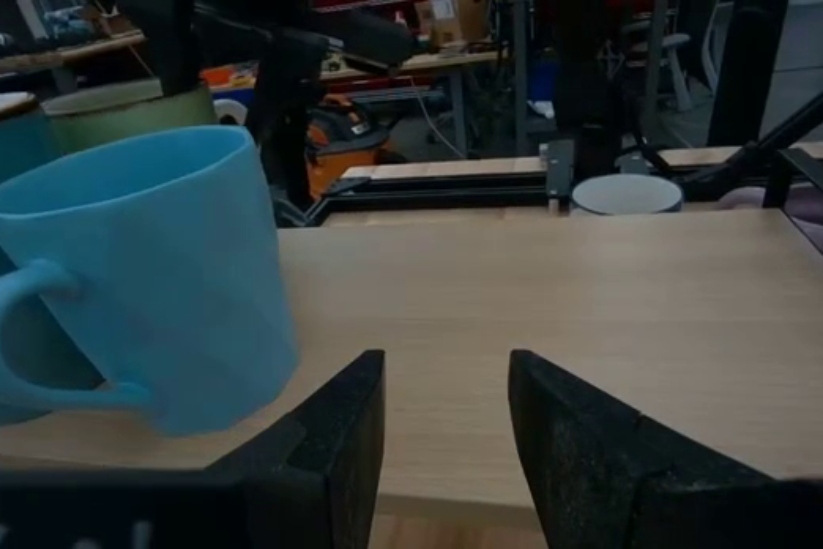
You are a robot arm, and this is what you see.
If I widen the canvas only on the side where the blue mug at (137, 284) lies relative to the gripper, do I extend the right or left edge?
left

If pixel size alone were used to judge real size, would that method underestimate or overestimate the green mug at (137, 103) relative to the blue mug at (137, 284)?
underestimate

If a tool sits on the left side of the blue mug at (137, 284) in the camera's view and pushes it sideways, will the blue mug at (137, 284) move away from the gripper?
no

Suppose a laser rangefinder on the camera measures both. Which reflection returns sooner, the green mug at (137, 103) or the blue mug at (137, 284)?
the blue mug

